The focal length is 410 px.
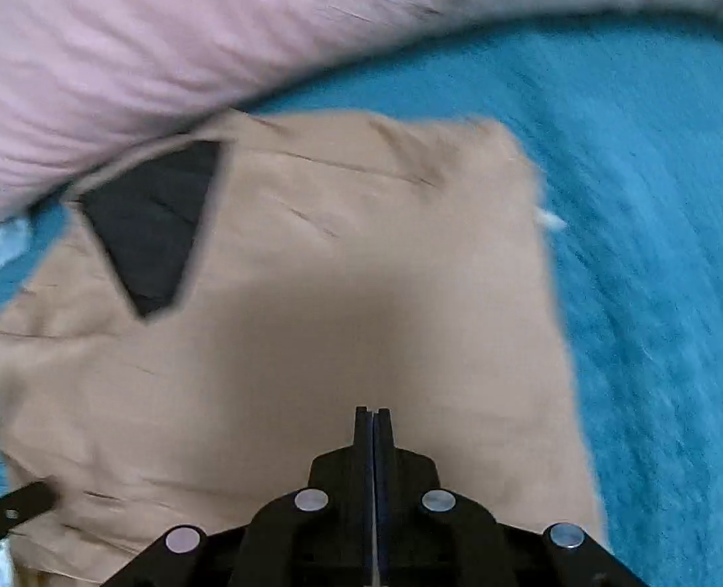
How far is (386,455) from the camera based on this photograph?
9.4 centimetres

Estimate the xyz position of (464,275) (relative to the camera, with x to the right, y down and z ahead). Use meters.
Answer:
(0.048, -0.008, 0.189)

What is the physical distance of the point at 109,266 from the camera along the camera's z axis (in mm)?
254

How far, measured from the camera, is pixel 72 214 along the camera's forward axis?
261 millimetres

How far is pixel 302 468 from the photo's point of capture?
0.185m

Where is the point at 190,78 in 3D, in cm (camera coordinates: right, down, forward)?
(-11.1, -14.2, 22.6)

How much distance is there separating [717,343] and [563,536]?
0.182 m

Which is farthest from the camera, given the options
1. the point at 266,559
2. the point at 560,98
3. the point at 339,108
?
the point at 339,108

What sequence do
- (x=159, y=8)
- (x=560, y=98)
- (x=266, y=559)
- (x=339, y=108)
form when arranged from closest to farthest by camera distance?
(x=266, y=559), (x=159, y=8), (x=560, y=98), (x=339, y=108)

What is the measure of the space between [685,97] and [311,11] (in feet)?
0.841

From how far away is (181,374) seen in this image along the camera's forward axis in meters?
0.225

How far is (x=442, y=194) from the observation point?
203 millimetres

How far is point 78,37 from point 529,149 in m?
0.303

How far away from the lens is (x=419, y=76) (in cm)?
25.8

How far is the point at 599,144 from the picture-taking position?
0.681 feet

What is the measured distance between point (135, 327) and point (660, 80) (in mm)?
404

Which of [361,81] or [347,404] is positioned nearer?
[347,404]

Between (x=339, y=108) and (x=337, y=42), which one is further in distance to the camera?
(x=339, y=108)

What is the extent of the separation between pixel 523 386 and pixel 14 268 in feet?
1.674

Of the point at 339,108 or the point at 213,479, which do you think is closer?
the point at 213,479

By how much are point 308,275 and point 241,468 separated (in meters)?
0.108

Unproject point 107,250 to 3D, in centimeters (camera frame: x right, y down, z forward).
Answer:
(-18.1, -3.3, 25.4)

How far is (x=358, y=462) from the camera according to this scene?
91mm
